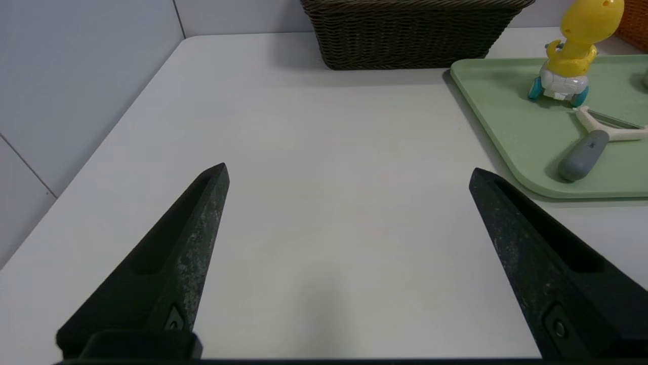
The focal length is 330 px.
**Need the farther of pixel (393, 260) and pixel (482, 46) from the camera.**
pixel (482, 46)

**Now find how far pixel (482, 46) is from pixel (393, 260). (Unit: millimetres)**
359

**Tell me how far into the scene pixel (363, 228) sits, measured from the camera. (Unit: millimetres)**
271

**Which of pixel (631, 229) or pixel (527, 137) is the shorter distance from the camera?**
pixel (631, 229)

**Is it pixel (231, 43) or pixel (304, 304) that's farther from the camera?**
pixel (231, 43)

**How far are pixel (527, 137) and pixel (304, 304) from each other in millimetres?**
295

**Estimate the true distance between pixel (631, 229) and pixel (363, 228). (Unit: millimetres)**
217

